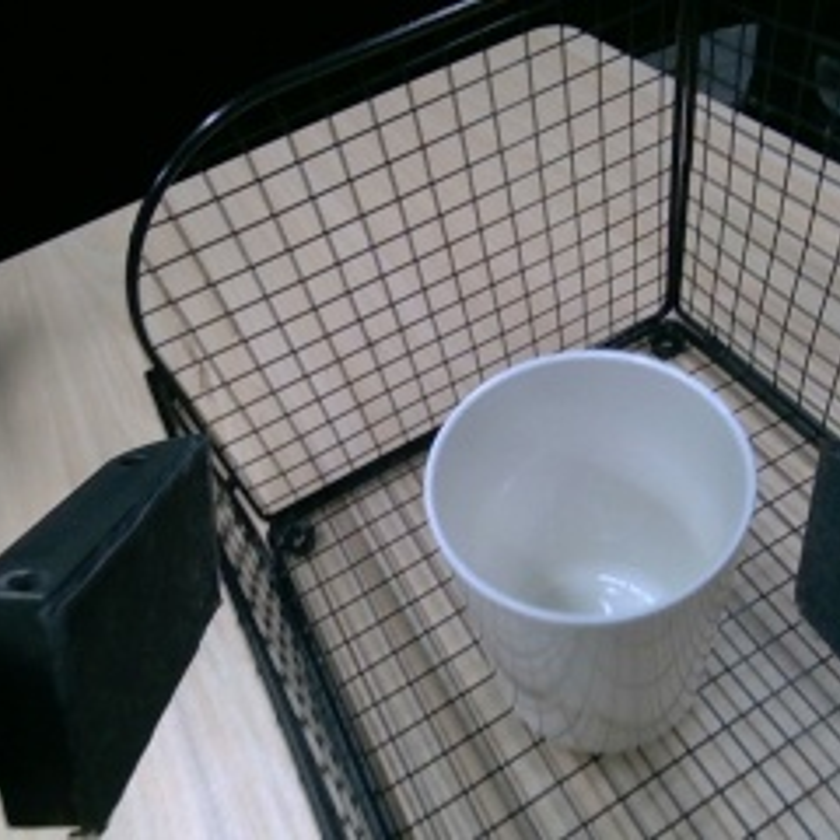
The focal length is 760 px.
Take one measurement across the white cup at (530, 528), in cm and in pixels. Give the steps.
True size ≈ 6.5 cm
Edges: (424, 495), (724, 589)
Size in the image = sqrt((724 - 424)^2 + (589 - 495)^2) = 314 px
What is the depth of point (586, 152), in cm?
43.4
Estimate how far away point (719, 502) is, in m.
0.186
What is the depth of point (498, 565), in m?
0.221
